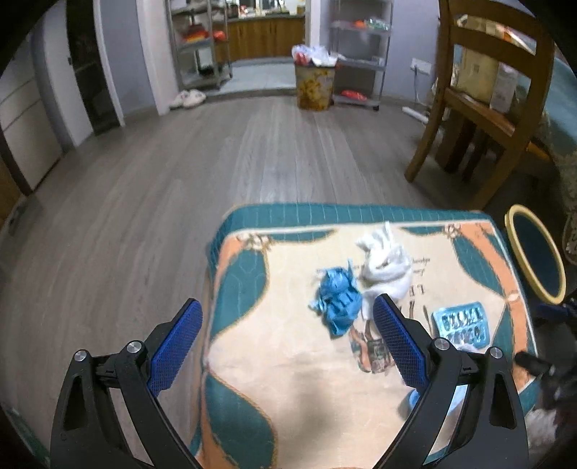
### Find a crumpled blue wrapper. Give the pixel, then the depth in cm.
x=338, y=301, 22 cm

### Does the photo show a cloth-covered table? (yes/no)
yes

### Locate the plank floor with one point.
x=179, y=172

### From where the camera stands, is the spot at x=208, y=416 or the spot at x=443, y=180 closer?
spot at x=208, y=416

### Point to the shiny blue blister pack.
x=461, y=323

